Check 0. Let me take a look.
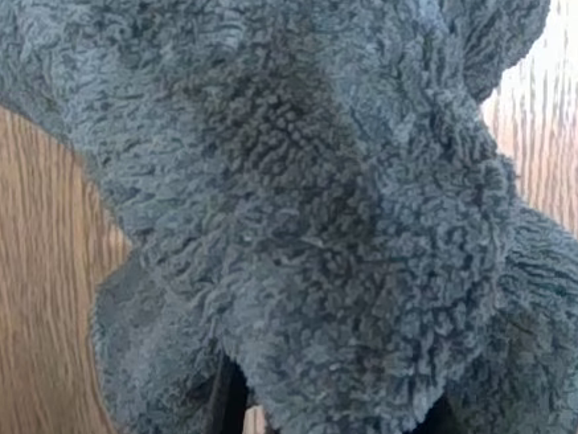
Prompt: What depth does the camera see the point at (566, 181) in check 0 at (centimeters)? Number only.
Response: 44.7

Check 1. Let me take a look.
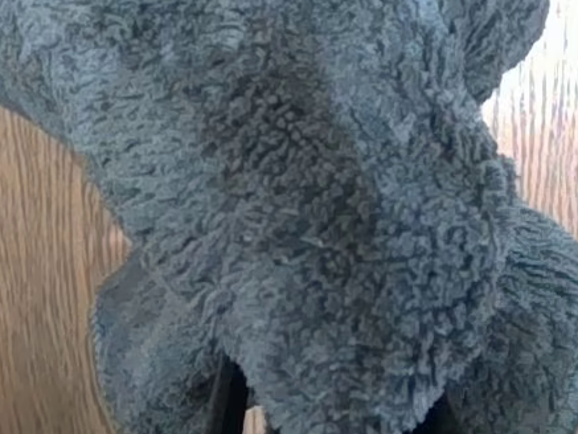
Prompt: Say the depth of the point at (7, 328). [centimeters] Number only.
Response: 46.9

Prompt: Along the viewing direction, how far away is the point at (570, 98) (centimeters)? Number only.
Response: 43.6

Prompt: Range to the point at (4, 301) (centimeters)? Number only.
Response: 46.4

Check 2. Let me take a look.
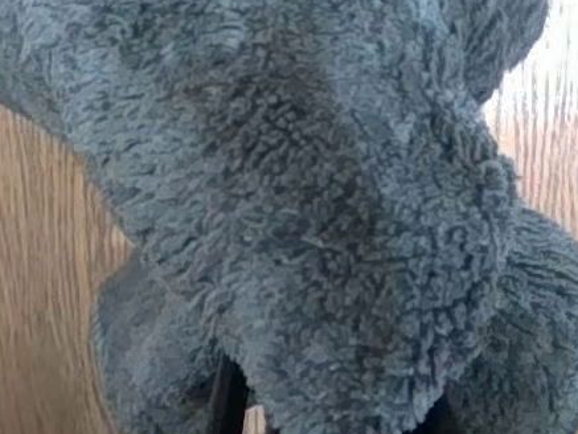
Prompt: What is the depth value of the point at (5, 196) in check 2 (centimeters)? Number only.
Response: 44.9

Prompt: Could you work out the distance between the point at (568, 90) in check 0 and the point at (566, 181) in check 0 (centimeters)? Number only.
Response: 4.6

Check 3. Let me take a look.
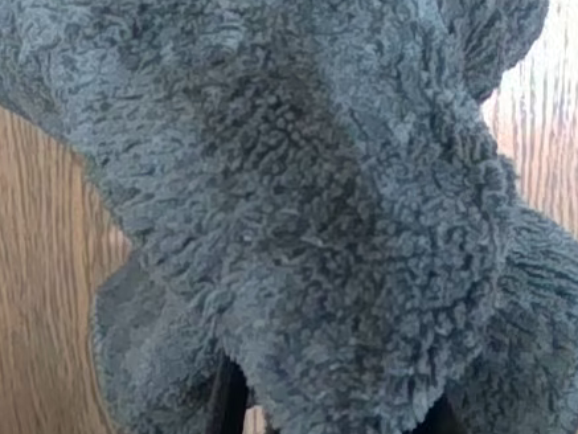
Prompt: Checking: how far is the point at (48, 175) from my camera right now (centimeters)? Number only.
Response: 44.5

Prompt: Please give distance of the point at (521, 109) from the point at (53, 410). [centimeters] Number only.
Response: 30.7

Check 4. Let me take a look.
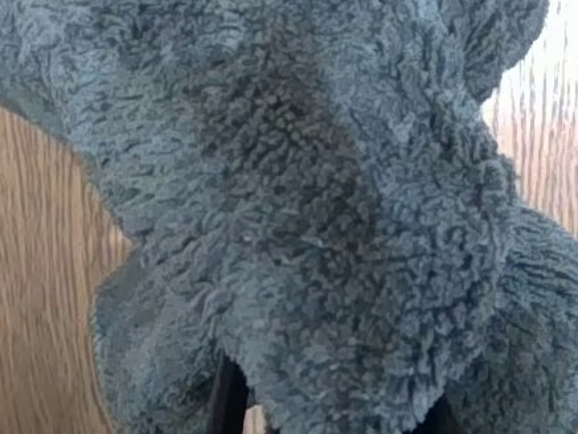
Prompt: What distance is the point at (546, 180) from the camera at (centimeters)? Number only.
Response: 44.7

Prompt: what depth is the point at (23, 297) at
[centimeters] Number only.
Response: 46.4

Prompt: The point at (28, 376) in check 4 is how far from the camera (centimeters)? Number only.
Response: 47.7

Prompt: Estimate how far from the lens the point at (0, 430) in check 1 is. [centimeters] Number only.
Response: 48.6

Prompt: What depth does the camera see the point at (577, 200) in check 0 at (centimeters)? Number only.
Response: 44.9

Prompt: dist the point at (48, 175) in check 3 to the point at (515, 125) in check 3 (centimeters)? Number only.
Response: 24.1

